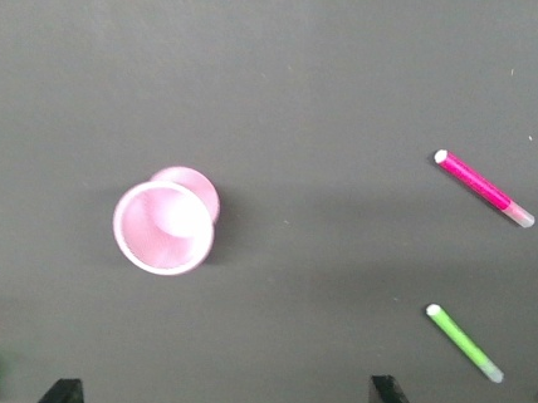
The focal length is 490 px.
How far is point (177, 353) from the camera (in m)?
0.598
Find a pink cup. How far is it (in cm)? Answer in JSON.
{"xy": [164, 219], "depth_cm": 54.2}
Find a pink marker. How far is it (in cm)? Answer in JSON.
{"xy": [446, 160], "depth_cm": 51.2}
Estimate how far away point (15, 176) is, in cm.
53.9
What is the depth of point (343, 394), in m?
0.608
